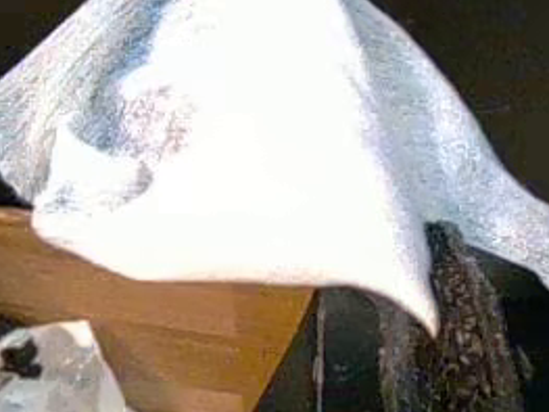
The distance from the camera to the white tissue near x=253, y=109 is 95 mm.
From where the picture was taken, pixel x=111, y=159 is about 102 mm away.
The camera's distance to pixel x=491, y=201 comes out to 111 mm.
The camera is separated from pixel x=63, y=53 by 118 mm.
Pixel x=422, y=352 and pixel x=443, y=111 differ in depth, and the closer of them is pixel x=422, y=352.
In camera coordinates, pixel x=316, y=157 has a depth of 87 mm.
The camera sees pixel x=320, y=40 at a depth of 98 mm.
